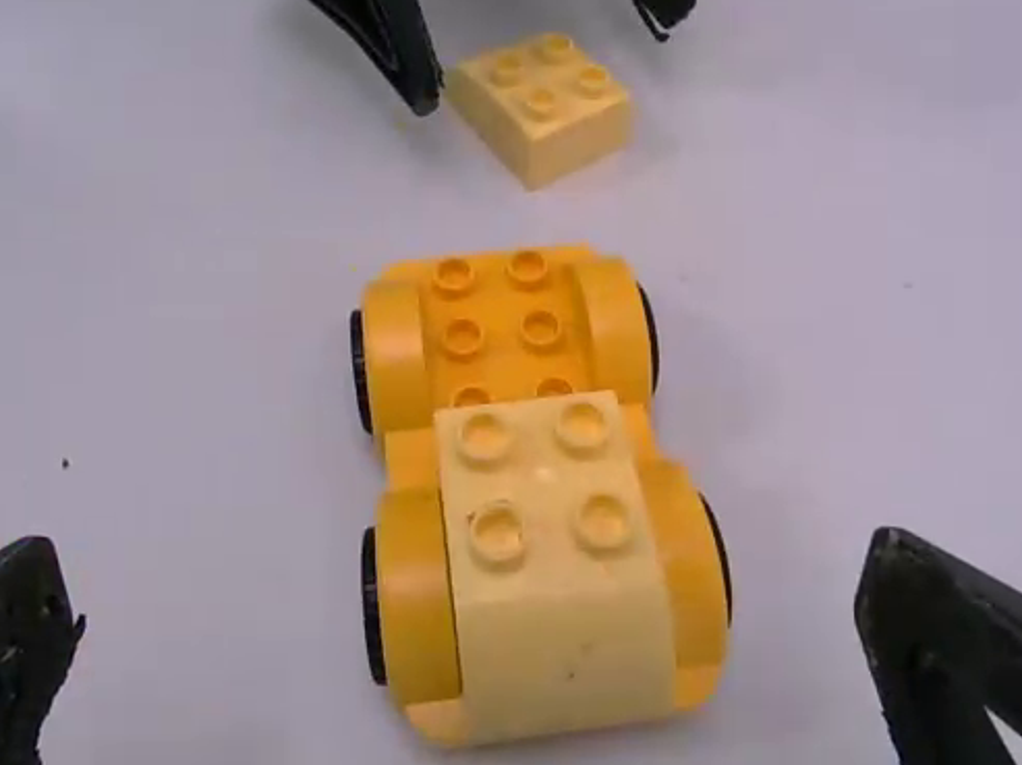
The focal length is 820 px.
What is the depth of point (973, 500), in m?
0.166
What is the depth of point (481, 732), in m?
0.124
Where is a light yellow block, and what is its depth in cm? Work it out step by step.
Pixel: (550, 110)
Edges: (480, 135), (609, 73)
Span in pixels = √((609 − 480)² + (135 − 73)²) = 143 px
Real span ≈ 3.9 cm
Depth = focal length × real span / span in pixels = 820 × 3.9 / 143 = 22.4 cm
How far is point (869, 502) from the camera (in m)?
0.167
